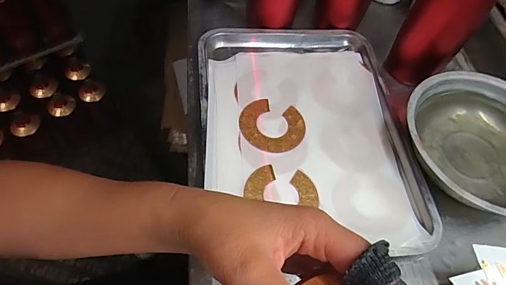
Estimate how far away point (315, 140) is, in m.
0.453
